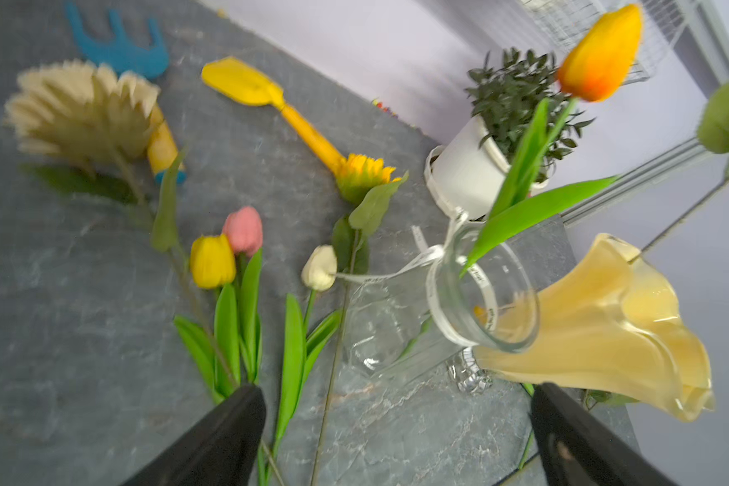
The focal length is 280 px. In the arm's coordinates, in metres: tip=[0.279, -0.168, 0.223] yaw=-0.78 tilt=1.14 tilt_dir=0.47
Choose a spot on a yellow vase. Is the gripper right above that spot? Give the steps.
Yellow vase: at (595, 317)
Spot straight below the gripper: (254, 418)
Error right in the picture ≈ 0.197 m
Error up in the picture ≈ 0.063 m
Picture right, in the arm's axes = (cos(yaw), sin(yaw)) = (cos(-0.78), sin(-0.78)) = (0.711, -0.703)
Picture up, in the arm's axes = (-sin(yaw), cos(yaw)) = (0.703, 0.711)
Move = error right * picture right + error up * picture up = 0.197 * (0.711, -0.703) + 0.063 * (0.703, 0.711) = (0.184, -0.094) m
Goal = tip + move = (0.279, -0.168) + (0.184, -0.094) = (0.463, -0.262) m
Distance to move = sqrt(0.184^2 + (-0.094)^2) = 0.207 m
Lined up (within 0.02 m)? 0.207 >= 0.02, so no
